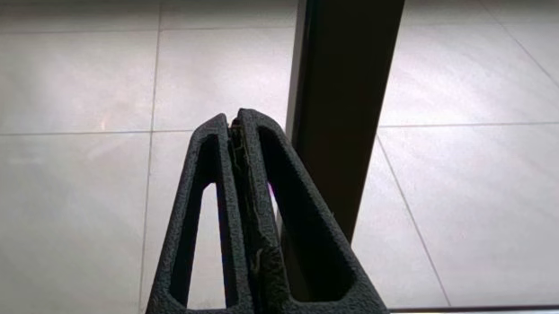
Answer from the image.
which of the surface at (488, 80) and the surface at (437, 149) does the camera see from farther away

the surface at (488, 80)

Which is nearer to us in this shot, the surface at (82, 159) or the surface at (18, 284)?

the surface at (18, 284)

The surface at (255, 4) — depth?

2.12 meters

